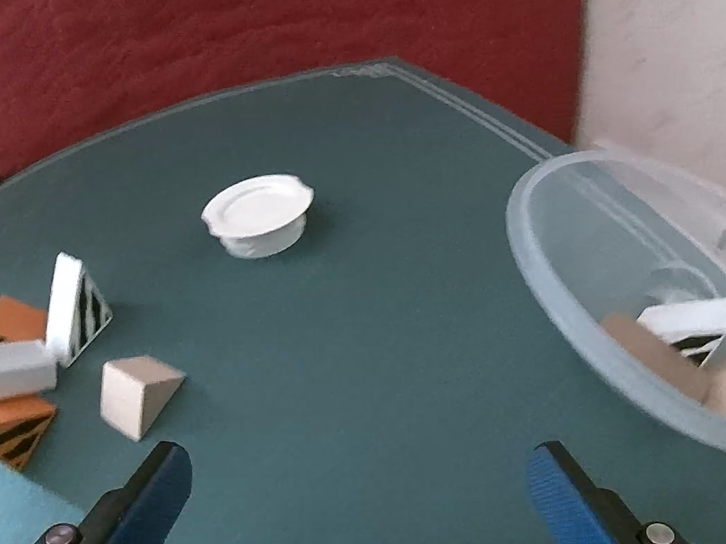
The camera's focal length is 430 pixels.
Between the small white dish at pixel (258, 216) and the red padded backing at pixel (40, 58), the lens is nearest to the small white dish.
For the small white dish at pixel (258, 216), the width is 6 cm.
